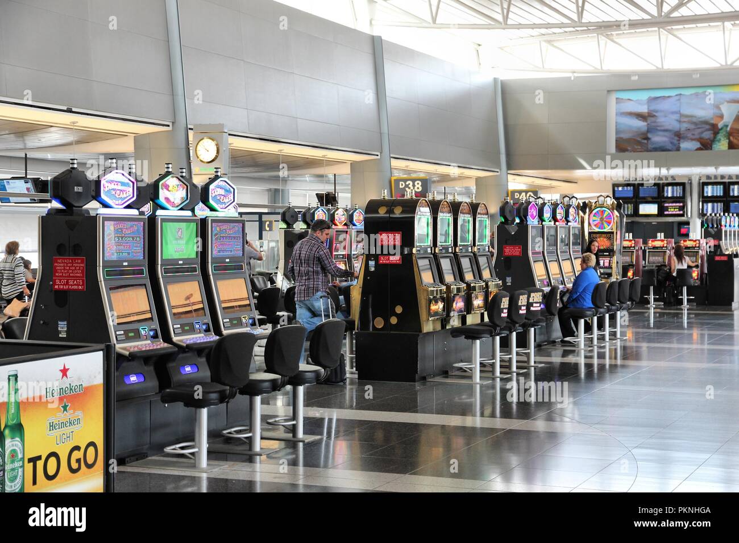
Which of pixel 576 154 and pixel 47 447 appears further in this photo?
pixel 576 154

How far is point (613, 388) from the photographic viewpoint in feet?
29.9

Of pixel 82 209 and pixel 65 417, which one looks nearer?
pixel 65 417

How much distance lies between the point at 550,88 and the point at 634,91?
2373 millimetres

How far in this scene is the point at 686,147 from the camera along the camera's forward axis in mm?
24500

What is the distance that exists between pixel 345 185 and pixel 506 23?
9.46m

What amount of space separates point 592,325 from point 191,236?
7.61m

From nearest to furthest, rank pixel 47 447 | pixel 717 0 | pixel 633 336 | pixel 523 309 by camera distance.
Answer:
1. pixel 47 447
2. pixel 523 309
3. pixel 633 336
4. pixel 717 0

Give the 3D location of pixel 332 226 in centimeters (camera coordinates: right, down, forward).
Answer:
(-73, -88, 1692)

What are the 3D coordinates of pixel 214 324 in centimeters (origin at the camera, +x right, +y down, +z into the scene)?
(-124, 42, 694)

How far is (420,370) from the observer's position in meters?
9.68

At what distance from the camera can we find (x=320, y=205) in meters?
18.4

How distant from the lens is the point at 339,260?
1678cm

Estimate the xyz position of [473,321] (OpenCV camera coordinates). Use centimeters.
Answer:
(131, 63, 1087)

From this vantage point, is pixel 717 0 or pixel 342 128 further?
pixel 717 0

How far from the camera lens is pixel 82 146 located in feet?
56.0

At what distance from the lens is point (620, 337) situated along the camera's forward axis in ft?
45.5

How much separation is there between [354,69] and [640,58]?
40.3ft

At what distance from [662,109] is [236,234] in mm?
19893

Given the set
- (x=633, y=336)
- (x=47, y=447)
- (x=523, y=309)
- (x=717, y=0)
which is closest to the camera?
(x=47, y=447)

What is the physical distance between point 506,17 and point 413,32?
8.16 feet

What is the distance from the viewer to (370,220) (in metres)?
9.98

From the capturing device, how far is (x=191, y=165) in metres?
13.6
